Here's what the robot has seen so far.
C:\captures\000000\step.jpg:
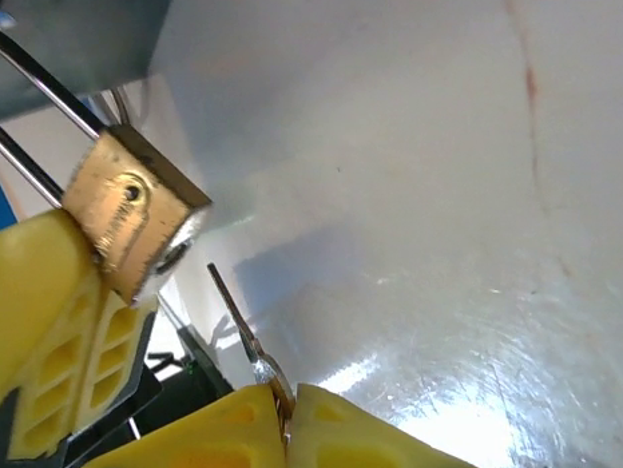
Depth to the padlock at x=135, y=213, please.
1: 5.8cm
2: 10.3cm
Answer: 2
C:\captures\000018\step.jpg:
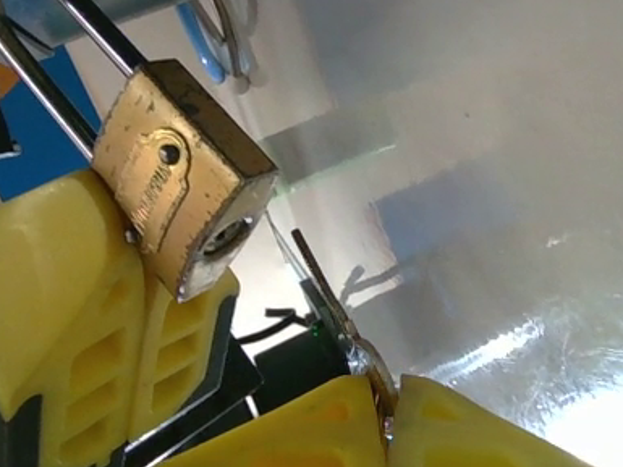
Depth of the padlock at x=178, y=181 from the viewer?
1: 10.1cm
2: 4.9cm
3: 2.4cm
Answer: 1
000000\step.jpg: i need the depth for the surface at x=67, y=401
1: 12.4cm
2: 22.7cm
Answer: 1
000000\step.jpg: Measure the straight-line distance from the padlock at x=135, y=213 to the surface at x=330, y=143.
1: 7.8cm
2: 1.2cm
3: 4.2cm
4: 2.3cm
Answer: 3
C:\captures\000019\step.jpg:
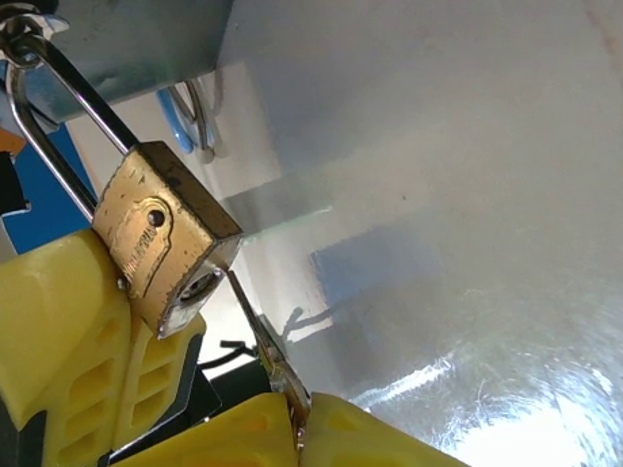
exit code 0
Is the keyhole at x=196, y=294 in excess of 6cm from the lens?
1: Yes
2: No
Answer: 1
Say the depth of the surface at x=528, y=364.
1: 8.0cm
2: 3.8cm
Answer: 1
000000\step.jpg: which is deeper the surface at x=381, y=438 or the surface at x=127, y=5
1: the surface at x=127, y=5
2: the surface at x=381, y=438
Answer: 1
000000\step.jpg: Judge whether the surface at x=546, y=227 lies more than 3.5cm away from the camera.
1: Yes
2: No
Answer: 1
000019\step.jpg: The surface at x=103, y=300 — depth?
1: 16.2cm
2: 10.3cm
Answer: 2
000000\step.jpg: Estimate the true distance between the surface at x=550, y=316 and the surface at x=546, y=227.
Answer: 1.4cm
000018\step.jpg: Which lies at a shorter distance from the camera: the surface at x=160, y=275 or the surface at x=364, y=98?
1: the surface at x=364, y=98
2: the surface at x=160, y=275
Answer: 2
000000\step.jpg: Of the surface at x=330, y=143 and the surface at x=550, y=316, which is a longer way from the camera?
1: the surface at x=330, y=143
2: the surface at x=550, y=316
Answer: 1
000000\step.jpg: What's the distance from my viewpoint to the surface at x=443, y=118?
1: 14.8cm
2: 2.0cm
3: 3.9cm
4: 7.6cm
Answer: 4
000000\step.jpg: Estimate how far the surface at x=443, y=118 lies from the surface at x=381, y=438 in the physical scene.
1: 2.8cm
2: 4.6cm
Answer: 2
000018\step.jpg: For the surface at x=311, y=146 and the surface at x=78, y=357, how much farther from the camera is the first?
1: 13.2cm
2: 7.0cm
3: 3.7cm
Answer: 1
